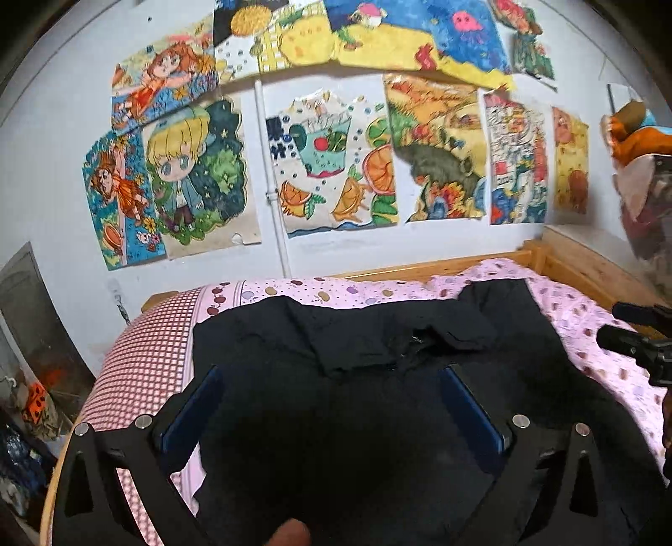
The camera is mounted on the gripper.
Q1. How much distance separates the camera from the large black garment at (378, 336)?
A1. about 288 millimeters

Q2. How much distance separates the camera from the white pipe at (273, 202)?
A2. about 528 millimeters

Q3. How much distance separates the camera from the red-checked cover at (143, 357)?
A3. about 273 millimeters

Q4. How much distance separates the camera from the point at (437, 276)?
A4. about 509 millimeters

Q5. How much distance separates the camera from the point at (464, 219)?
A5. about 588 millimeters

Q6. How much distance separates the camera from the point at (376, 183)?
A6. about 533 millimeters

